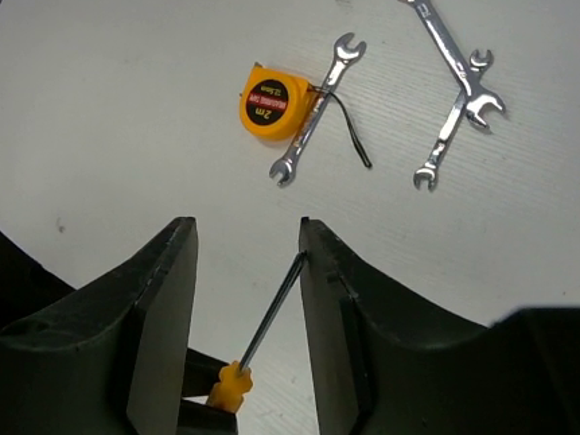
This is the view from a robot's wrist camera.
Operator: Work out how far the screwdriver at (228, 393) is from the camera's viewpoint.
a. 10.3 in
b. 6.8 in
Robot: b
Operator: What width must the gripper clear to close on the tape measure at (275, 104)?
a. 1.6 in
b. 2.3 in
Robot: b
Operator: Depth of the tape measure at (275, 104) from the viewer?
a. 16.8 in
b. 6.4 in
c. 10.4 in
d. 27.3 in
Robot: a
